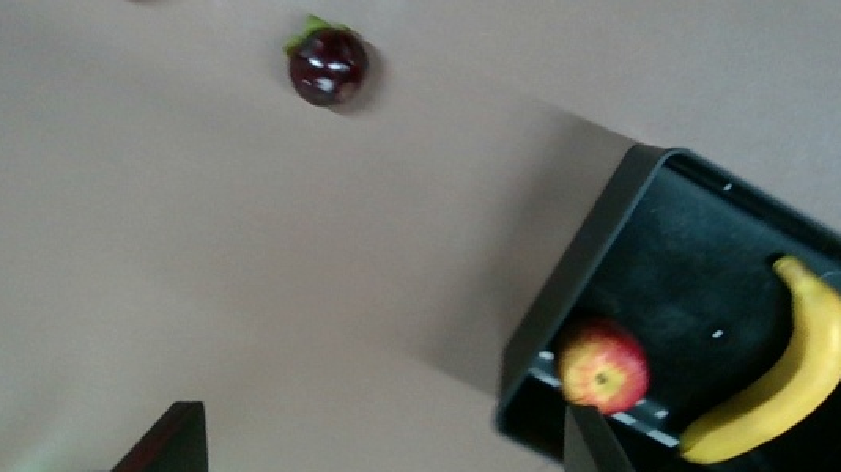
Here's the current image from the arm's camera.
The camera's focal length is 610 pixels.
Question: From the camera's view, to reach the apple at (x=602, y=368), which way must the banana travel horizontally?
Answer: left

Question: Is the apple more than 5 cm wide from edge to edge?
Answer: Yes

